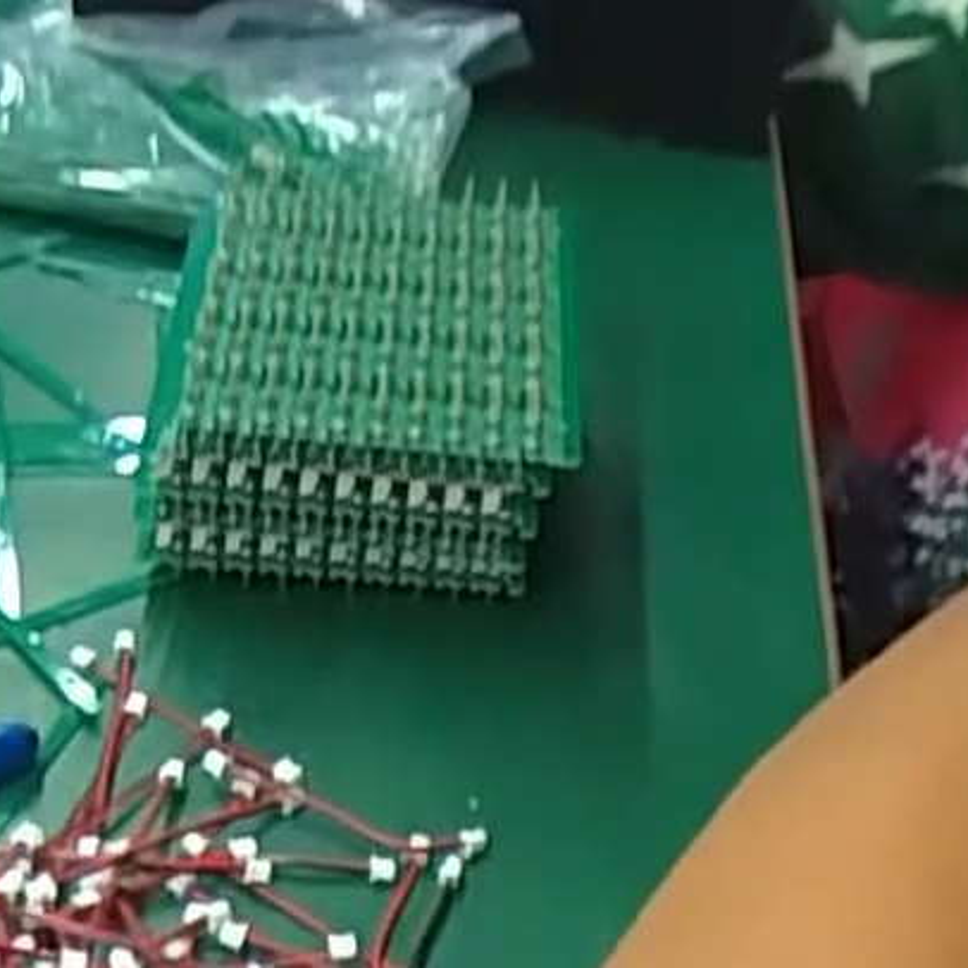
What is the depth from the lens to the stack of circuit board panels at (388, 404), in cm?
38.6
